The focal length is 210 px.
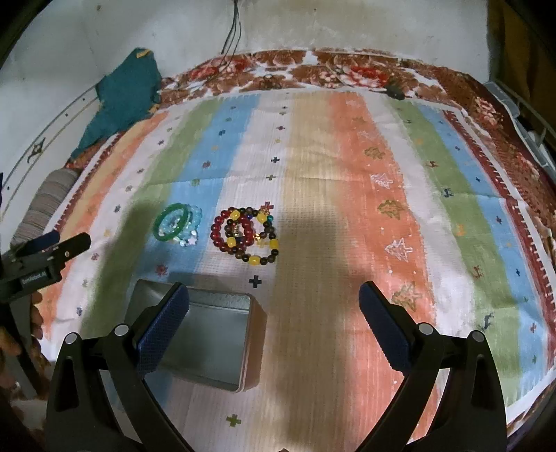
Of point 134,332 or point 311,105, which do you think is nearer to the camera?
point 134,332

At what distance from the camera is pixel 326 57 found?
1.995 feet

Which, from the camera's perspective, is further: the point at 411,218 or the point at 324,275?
the point at 411,218

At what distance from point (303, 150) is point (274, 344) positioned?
32.6cm

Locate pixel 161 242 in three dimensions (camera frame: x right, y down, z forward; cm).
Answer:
(-18.4, 2.5, 30.3)

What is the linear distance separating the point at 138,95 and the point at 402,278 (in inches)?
42.29

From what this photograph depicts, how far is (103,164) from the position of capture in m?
0.504

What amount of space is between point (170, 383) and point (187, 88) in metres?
0.948

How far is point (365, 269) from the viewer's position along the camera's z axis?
0.806 ft

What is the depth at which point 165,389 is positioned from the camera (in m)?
0.173

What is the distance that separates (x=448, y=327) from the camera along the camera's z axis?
0.183 metres

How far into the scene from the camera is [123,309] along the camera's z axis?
9.41 inches

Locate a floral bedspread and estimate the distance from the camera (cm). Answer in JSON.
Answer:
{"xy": [347, 70], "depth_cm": 58.4}

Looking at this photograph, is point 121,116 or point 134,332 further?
point 121,116

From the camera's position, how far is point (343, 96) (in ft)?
1.684

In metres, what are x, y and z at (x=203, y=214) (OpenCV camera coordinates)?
(-0.118, -0.021, 0.327)

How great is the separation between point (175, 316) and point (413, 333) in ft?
0.344

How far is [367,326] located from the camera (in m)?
0.208
